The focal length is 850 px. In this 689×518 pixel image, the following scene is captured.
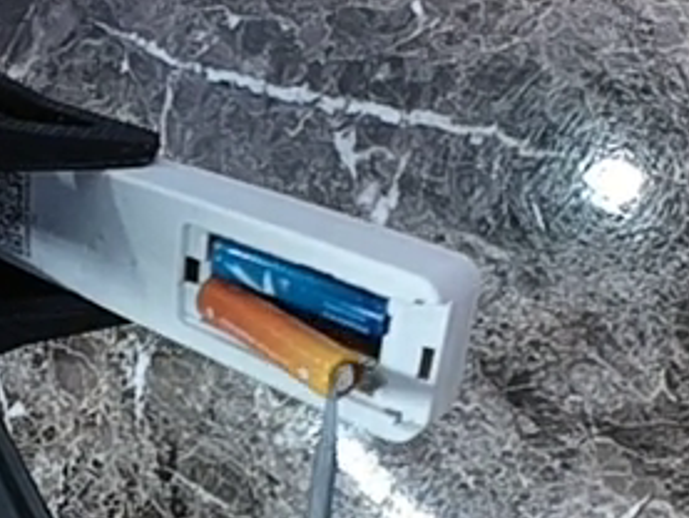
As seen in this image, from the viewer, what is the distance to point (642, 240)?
0.22 meters

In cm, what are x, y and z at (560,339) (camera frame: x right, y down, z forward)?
(6.0, 2.2, 23.1)

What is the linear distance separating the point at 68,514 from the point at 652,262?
0.26 m

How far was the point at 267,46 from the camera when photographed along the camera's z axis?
0.33m

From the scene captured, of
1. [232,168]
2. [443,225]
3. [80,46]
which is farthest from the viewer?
[80,46]

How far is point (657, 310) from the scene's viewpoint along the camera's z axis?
21.6 cm

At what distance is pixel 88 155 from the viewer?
0.607 feet

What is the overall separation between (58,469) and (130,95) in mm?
173

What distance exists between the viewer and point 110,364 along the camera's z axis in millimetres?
344

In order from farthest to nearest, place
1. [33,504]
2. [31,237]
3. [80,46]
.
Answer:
[80,46] > [33,504] > [31,237]

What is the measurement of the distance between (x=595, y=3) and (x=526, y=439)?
13.3 cm

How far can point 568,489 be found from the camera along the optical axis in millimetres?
218

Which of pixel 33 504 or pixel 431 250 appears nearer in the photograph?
pixel 431 250

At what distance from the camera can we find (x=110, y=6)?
415 mm

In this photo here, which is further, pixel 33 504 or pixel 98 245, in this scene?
pixel 33 504

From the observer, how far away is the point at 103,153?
18.7 centimetres

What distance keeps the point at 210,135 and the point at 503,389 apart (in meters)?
0.17

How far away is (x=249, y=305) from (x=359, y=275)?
28 mm

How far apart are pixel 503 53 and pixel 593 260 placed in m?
0.07

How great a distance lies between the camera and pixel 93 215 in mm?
194

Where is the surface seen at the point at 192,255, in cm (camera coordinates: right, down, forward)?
(-3.3, -0.1, 18.2)

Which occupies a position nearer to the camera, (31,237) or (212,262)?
(212,262)

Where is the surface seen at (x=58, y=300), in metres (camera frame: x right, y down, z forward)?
(-0.071, 0.010, 0.204)
